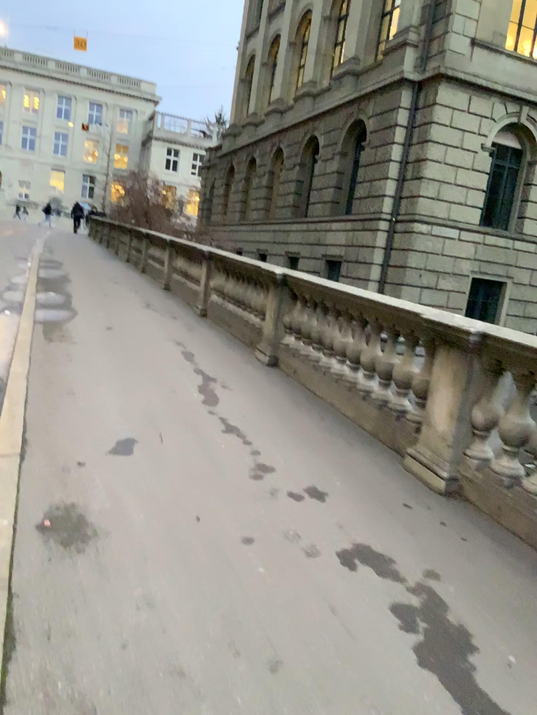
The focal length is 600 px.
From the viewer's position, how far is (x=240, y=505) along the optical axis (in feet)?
10.6

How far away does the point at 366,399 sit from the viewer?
4.82 meters

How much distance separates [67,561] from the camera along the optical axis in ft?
8.25

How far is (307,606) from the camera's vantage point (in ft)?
7.99

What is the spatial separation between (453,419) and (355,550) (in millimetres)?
1204

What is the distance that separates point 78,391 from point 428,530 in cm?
287

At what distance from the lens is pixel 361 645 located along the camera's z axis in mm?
2244

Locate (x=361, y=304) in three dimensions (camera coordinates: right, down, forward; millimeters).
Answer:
(770, -374, 4926)

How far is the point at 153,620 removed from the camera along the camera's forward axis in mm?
2227

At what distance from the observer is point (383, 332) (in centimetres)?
478

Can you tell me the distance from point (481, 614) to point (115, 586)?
5.03 ft

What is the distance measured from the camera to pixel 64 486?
3184 millimetres

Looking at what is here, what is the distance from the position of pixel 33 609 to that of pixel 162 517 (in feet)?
2.91

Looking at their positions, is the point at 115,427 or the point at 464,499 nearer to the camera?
the point at 464,499

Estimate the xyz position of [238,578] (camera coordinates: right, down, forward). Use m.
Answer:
(-0.13, 0.99, 2.57)

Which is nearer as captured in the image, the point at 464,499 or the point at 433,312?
the point at 464,499

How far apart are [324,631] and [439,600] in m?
0.61

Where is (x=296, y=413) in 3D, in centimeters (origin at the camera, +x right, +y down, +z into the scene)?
(24, 53, 498)

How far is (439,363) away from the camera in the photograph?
3.82 metres

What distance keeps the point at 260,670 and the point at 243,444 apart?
214 cm
